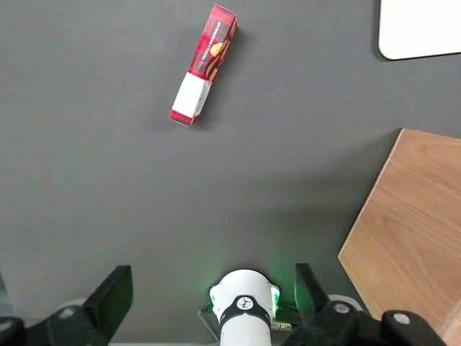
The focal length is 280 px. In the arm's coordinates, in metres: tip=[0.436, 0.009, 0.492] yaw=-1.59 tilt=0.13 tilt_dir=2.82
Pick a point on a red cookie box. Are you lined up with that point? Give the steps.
Red cookie box: pixel (204, 64)
Where the gripper would land: (234, 137)
Gap right in the image ≈ -0.048 m
Gap up in the image ≈ 0.145 m
Image right, in the arm's axes = (cos(yaw), sin(yaw)) = (cos(-1.59), sin(-1.59)) = (-0.019, -1.000)
Image up, in the arm's axes = (-sin(yaw), cos(yaw)) = (1.000, -0.019)
Move = gap right · image right + gap up · image up = -0.048 · (-0.019, -1.000) + 0.145 · (1.000, -0.019) = (0.146, 0.045) m
New position = tip + move = (0.436, 0.009) + (0.146, 0.045) = (0.582, 0.054) m
Length of the move = √(0.146² + 0.045²) = 0.153 m
Lined up (within 0.02 m)? 0.153 ≥ 0.02, so no
